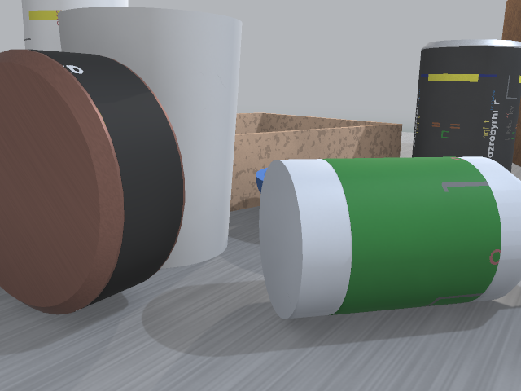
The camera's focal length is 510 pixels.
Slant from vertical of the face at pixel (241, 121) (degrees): 0°
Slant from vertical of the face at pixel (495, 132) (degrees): 0°
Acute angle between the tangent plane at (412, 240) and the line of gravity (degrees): 10°
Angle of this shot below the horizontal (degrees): 12°
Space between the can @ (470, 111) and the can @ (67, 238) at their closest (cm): 26.2cm
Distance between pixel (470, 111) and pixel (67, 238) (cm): 30.4cm
